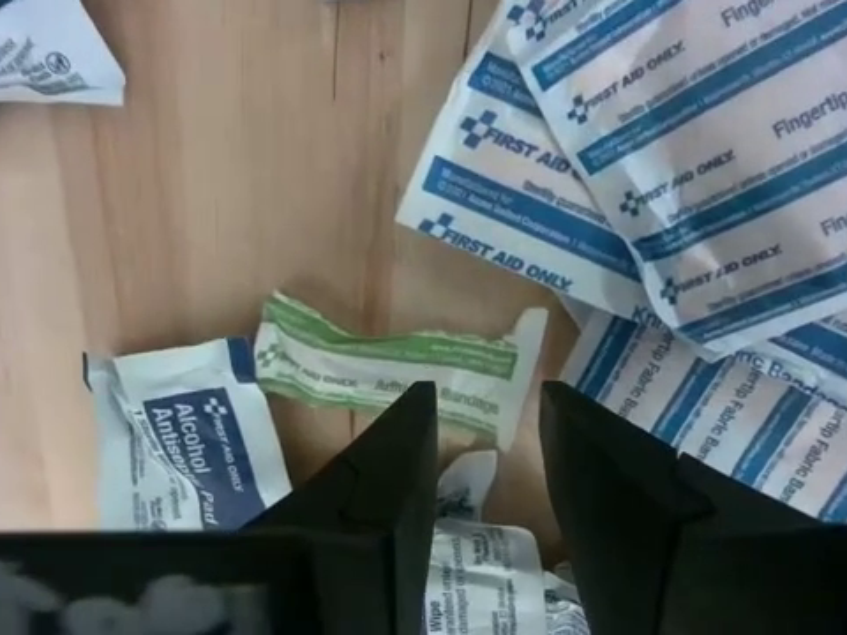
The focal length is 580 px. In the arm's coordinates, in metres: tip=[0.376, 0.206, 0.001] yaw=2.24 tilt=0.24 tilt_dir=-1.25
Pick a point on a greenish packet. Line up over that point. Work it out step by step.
Greenish packet: pixel (389, 360)
Going straight down, the gripper lands at: (507, 402)
Gap right in the picture ≈ -0.024 m
Gap up in the picture ≈ 0.008 m
Picture right, in the arm's axes = (cos(yaw), sin(yaw)) = (cos(2.24), sin(2.24)) = (-0.620, 0.784)
Picture up, in the arm's axes = (-sin(yaw), cos(yaw)) = (-0.784, -0.620)
Move = gap right × picture right + gap up × picture up = -0.024 × (-0.620, 0.784) + 0.008 × (-0.784, -0.620) = (0.009, -0.024) m
Goal = tip + move = (0.376, 0.206) + (0.009, -0.024) = (0.385, 0.182) m
Length of the move = √(0.009² + (-0.024)²) = 0.026 m
Lined up already (within 0.02 m)? 0.026 ≥ 0.02, so no
